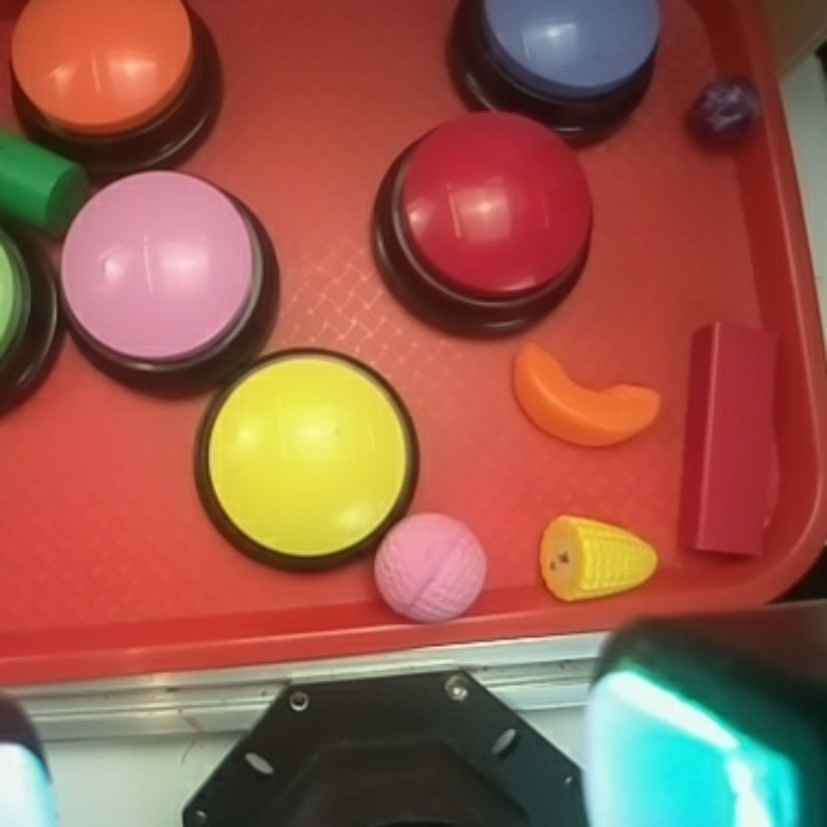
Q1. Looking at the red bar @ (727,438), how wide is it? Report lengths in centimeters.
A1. It measures about 3.7 cm.

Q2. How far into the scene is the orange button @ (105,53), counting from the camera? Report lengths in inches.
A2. Roughly 10.3 in.

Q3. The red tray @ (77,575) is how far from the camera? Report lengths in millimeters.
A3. 287 mm or so.

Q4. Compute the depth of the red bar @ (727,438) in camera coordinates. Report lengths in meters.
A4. Close to 0.286 m.

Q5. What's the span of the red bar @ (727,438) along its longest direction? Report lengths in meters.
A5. 0.093 m, roughly.

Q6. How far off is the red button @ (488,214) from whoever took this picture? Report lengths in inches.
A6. I'd estimate 10.2 in.

